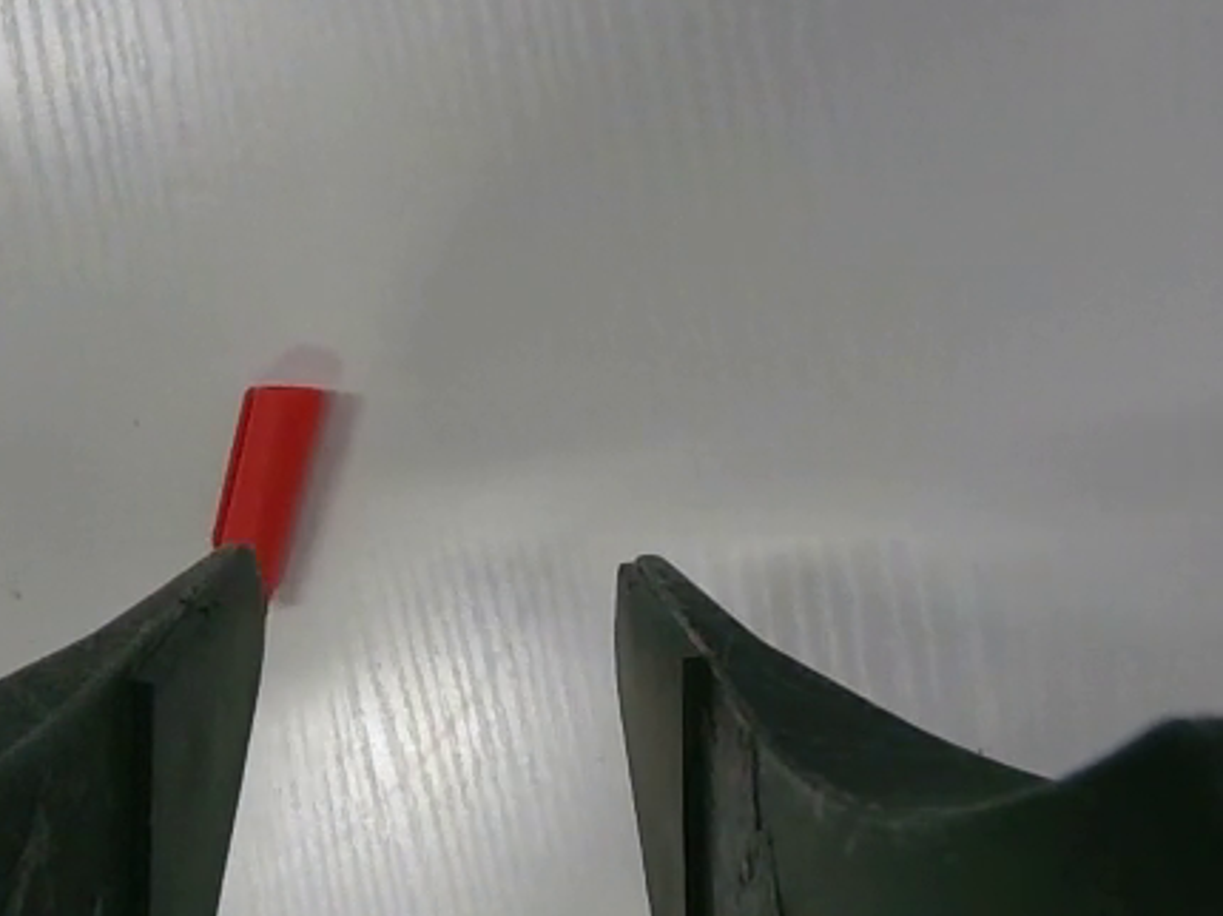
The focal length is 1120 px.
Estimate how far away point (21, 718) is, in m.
0.089
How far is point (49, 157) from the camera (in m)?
0.196
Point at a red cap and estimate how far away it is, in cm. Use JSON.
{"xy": [280, 416], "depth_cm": 19.0}
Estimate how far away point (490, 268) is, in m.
0.186
